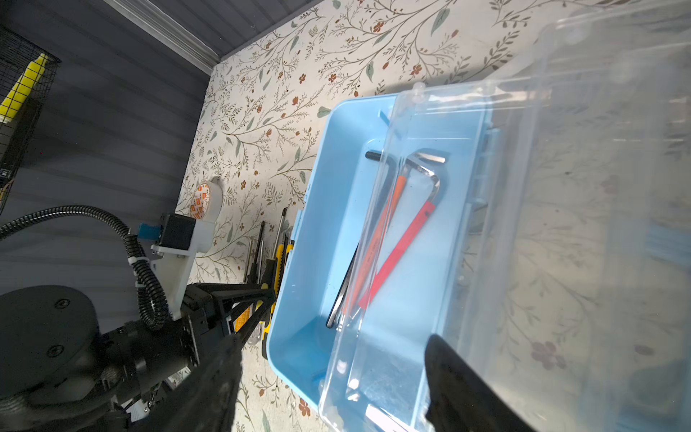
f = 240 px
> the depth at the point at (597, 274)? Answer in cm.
17.2 cm
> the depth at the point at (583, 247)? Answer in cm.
17.9 cm
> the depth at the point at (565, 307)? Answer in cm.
17.8 cm
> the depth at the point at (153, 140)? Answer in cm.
63.0 cm
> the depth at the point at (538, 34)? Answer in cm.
22.7 cm
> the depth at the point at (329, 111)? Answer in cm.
37.2 cm
